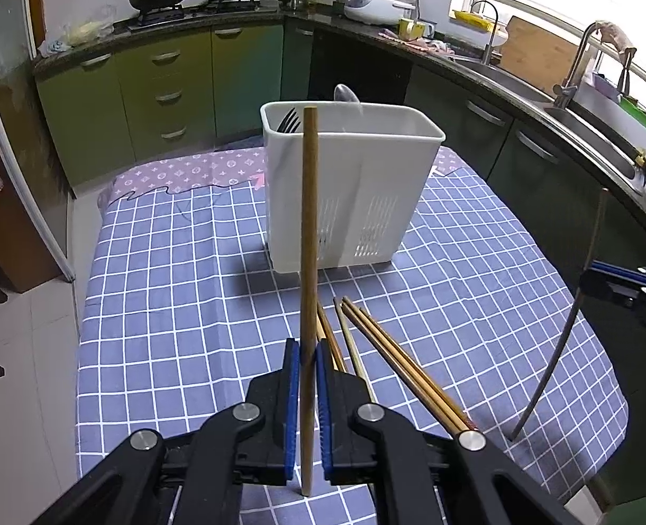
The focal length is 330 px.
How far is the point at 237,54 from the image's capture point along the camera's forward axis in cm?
138.4

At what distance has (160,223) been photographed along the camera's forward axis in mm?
359

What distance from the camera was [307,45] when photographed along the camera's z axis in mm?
1321

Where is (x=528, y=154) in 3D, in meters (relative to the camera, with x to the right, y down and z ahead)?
(0.563, -0.295, 0.725)

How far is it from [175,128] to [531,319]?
1.754 m

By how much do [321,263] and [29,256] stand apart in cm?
130.9

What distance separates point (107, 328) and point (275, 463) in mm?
278

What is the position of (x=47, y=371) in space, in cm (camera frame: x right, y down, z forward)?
(-99.3, 39.5, 81.6)

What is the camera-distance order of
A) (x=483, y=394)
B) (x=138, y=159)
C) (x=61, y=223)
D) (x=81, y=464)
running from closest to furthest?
(x=81, y=464) → (x=483, y=394) → (x=61, y=223) → (x=138, y=159)

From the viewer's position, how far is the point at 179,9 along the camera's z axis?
1185 mm

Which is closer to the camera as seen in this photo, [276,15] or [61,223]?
[61,223]

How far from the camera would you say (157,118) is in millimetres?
1397

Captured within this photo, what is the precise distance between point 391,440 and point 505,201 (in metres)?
0.972

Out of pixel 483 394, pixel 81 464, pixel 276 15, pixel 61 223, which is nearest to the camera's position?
pixel 81 464

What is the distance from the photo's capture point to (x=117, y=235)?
338 millimetres

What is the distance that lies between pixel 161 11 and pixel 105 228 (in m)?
1.596

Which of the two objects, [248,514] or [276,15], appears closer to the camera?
[248,514]

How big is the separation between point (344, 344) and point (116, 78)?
1575 mm

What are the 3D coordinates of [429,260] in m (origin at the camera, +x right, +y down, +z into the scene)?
(0.125, -0.003, 0.369)

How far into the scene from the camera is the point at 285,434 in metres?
0.074

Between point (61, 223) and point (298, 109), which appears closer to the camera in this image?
point (298, 109)

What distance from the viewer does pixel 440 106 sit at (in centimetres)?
91.2

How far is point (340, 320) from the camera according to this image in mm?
302
